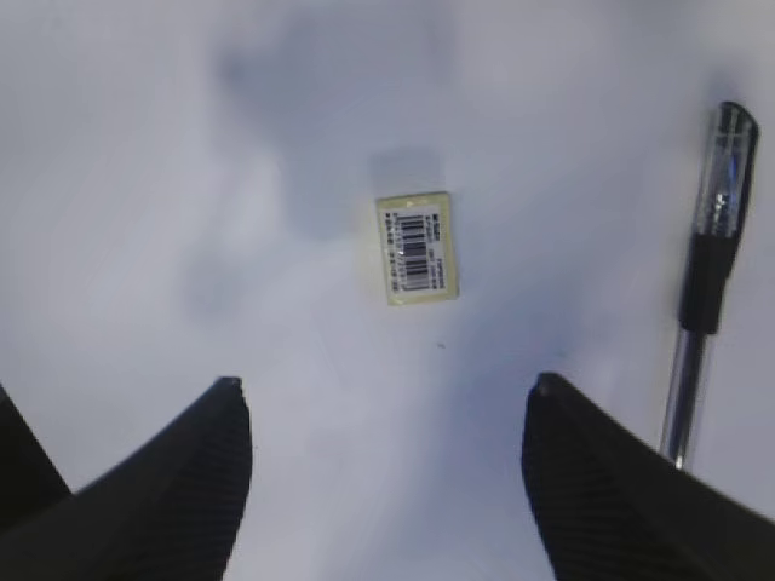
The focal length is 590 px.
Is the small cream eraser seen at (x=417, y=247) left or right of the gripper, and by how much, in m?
Right by 0.012 metres
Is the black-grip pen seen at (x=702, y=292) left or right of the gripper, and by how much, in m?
Right by 0.100 metres
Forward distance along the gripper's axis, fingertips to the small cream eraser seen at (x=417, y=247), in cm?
7.7 centimetres
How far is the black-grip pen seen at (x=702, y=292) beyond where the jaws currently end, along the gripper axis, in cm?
6.3 centimetres
